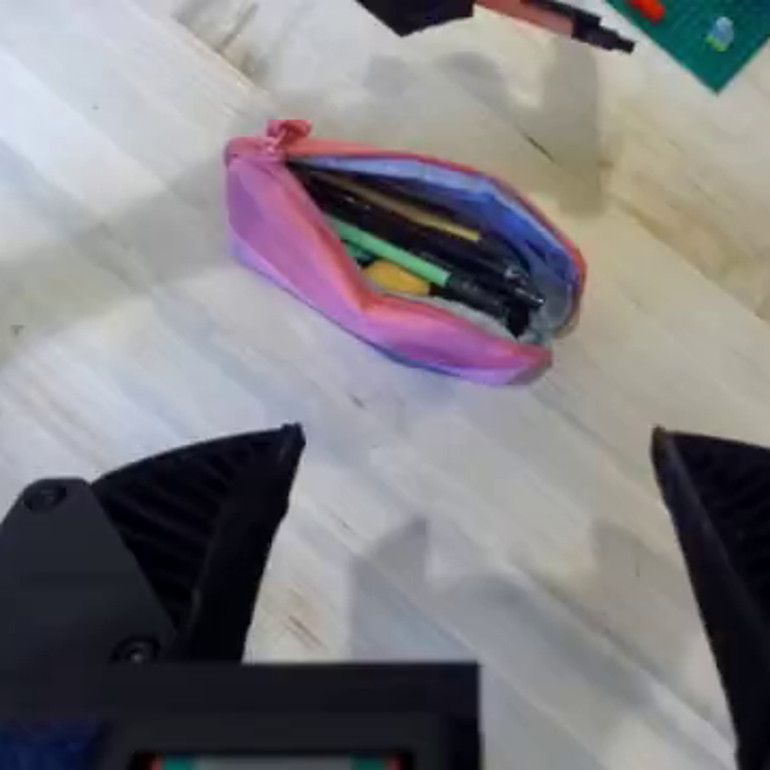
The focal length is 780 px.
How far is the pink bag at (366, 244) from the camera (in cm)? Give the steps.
Real size: about 21.6 cm
Edges: (228, 206), (578, 304)
Size in the image = sqrt((578 - 228)^2 + (304 - 206)^2) = 363 px
Depth = focal length * real size / size in the image = 780 * 21.6 / 363 = 46.4 cm
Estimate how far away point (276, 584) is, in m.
0.471
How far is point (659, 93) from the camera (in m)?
0.543
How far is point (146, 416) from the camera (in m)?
0.484
